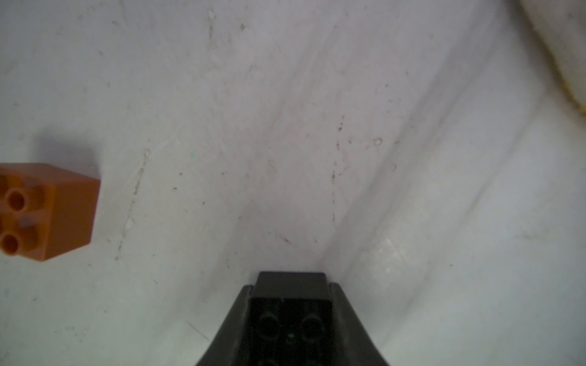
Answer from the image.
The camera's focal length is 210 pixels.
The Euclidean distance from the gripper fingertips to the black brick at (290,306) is 17 millimeters.
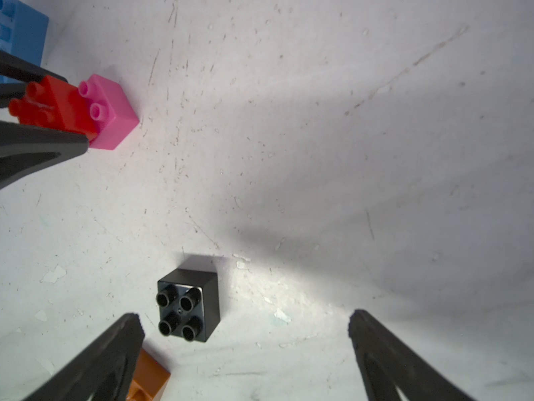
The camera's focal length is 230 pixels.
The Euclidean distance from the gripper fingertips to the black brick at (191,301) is 40 millimeters.
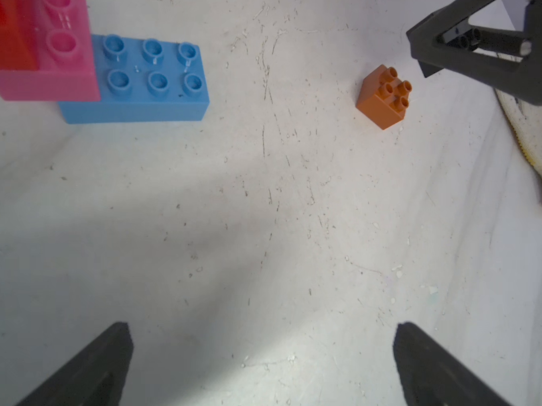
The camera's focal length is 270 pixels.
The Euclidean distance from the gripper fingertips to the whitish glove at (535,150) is 401 millimeters.
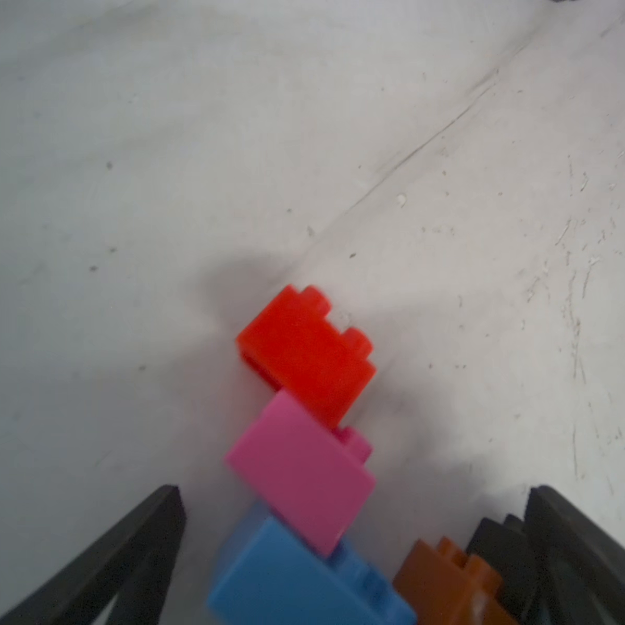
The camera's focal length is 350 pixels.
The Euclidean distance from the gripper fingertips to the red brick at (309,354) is 41 millimeters.
